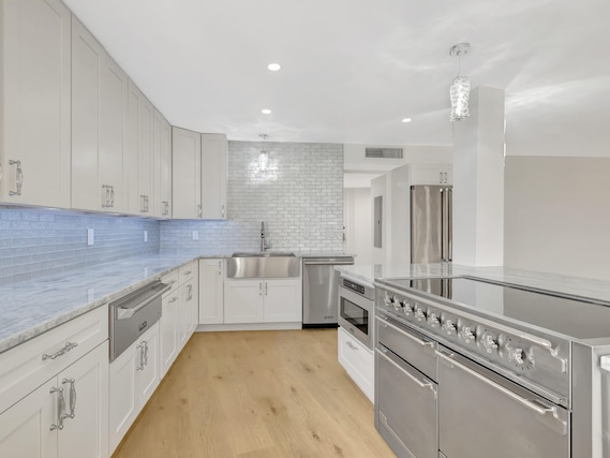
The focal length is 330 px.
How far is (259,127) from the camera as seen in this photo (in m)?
3.95

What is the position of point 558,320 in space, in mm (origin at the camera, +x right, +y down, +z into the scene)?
(861, 310, 1147)

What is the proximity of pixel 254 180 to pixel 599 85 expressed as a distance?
12.3 ft

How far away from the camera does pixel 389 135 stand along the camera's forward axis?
444cm

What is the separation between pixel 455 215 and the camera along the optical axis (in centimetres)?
296

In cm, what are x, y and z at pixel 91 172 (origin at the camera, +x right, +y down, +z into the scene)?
(-135, -36, 201)

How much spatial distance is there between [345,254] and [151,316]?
2.63 metres

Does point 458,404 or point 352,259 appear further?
point 352,259

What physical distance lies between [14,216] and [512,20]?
10.0 feet

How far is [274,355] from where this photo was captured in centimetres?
333

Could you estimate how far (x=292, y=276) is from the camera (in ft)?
13.5

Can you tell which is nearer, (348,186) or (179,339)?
(179,339)

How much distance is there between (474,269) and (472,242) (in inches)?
14.3

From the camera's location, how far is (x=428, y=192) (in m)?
4.79

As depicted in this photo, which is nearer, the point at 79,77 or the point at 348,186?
the point at 79,77

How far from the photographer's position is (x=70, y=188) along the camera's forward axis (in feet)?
5.77

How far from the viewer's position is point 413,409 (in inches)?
65.4

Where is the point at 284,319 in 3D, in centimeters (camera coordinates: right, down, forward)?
(-26, 114, 412)

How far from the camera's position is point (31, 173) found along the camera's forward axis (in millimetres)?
1438

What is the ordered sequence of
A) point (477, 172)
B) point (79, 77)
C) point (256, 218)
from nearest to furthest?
point (79, 77) < point (477, 172) < point (256, 218)

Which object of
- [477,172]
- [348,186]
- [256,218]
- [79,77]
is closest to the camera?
[79,77]

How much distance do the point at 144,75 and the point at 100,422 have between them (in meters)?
2.42

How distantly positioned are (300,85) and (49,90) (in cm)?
181
